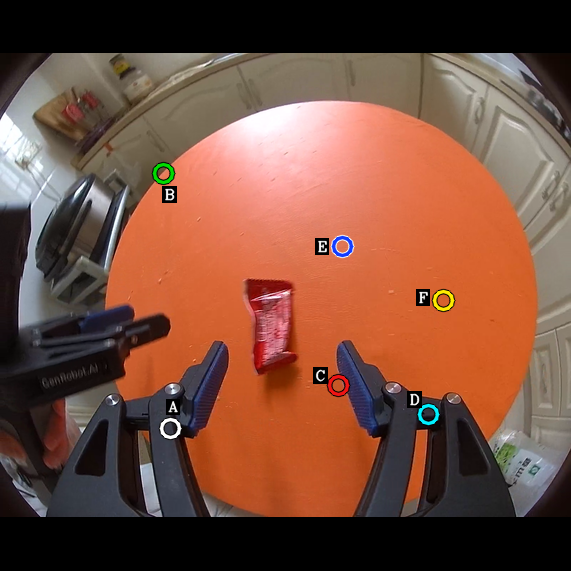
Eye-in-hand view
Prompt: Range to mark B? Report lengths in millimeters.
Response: 315

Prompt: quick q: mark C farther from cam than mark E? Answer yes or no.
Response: No.

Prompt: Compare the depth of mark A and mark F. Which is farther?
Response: mark F

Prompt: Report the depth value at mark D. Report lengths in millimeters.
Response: 61

